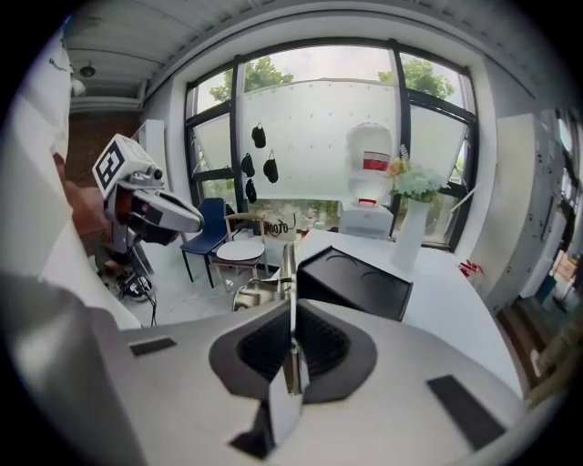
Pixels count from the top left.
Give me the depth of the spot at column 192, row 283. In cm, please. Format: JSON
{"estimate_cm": 124}

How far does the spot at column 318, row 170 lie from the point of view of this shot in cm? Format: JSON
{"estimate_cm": 131}

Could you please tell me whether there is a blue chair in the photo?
Yes, there is.

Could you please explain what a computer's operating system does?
It manages the computer's hardware and lets other programs run on it.

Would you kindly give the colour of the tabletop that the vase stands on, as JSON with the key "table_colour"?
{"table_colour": "white"}

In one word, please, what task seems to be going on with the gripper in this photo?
Grasping

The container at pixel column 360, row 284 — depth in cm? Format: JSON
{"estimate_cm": 27}

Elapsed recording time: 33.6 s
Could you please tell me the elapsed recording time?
33.6 s

